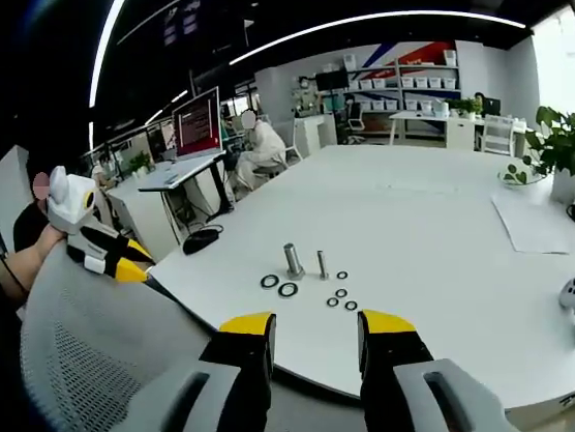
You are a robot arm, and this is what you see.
the point at <186, 127>-the point at <267, 44> closer to camera:
point at <186, 127>
the point at <291, 91> z-depth (m):
5.04
the point at <464, 142> depth estimate (m):
2.01
proximity winner the point at <161, 261> vs the point at <443, 67>:
point at <161, 261>
distance from camera to the point at <369, 206> (m):
0.56
point-to-point distance the point at <464, 142>–the point at <291, 91> (m):
4.38
